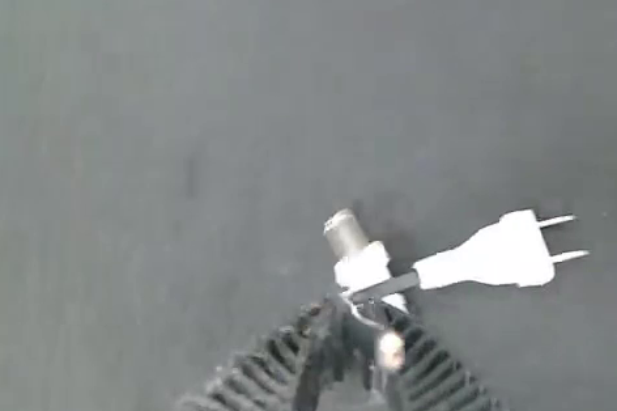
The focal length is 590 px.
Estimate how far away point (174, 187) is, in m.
0.21
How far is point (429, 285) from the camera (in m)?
0.20
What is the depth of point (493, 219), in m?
0.20
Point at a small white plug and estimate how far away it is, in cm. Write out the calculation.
Location: (506, 253)
Opposite edges: (496, 222), (503, 285)
Apparent span = sqrt((503 - 496)**2 + (285 - 222)**2) = 63 px
True span ~ 2.1 cm
Depth = focal length * true span / apparent span = 590 * 2.1 / 63 = 19.7 cm
